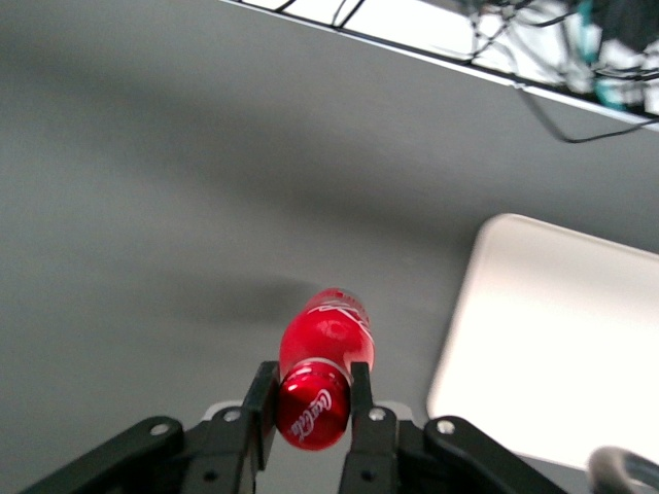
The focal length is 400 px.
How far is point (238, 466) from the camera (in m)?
0.092
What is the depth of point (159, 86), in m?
0.423
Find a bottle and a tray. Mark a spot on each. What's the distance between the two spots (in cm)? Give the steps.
Bottle: pixel (324, 350), depth ≈ 16.5 cm
Tray: pixel (556, 340), depth ≈ 46.0 cm
Gap in the image plane ≈ 27.1 cm
Depth gap = 46.0 - 16.5 = 29.5 cm
Straight-line distance = √(gap in the image plane² + depth gap²) = √(27.1² + 29.5²) = 40.1 cm
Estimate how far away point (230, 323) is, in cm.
44.2
